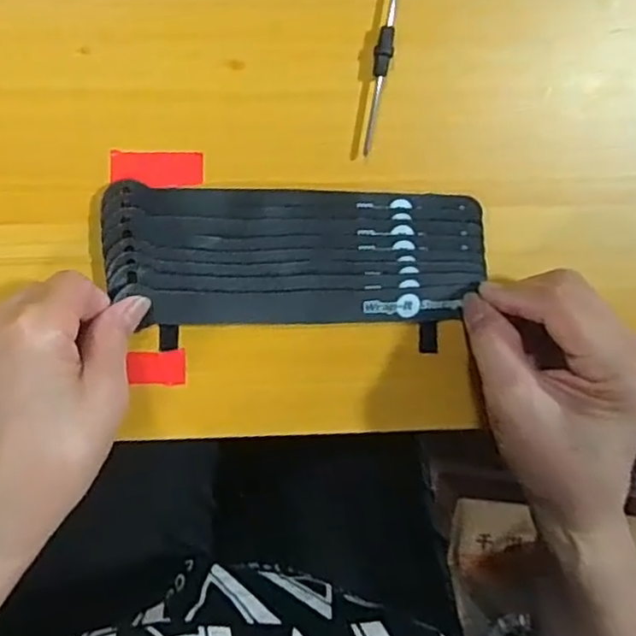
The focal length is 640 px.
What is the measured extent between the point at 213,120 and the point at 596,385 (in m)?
0.213

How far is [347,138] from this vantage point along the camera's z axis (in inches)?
13.22

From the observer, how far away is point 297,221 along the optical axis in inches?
13.23

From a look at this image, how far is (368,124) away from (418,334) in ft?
0.379

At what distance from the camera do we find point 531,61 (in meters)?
0.366

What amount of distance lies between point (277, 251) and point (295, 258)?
0.033 feet

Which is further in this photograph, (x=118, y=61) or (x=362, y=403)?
(x=362, y=403)

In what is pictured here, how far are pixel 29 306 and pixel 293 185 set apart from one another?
15.0 centimetres

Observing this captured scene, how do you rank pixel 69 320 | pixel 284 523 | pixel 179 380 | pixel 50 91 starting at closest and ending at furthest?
1. pixel 69 320
2. pixel 50 91
3. pixel 179 380
4. pixel 284 523

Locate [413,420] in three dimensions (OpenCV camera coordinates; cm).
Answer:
(4.6, 4.8, 36.7)

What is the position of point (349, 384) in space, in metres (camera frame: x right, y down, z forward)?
(0.013, 0.031, 0.364)

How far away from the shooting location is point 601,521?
334mm

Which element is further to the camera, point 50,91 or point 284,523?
point 284,523

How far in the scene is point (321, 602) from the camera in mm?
363

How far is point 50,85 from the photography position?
0.294 m

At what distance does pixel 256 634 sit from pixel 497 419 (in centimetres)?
14.7

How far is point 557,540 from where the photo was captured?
347mm

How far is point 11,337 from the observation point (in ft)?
0.807

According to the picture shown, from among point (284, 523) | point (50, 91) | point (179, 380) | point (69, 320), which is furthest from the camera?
point (284, 523)

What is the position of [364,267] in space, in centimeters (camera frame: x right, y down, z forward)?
(2.2, -3.0, 34.5)

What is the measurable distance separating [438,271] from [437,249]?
0.012 m

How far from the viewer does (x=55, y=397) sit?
0.834 ft

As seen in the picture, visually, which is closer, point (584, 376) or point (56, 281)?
point (56, 281)
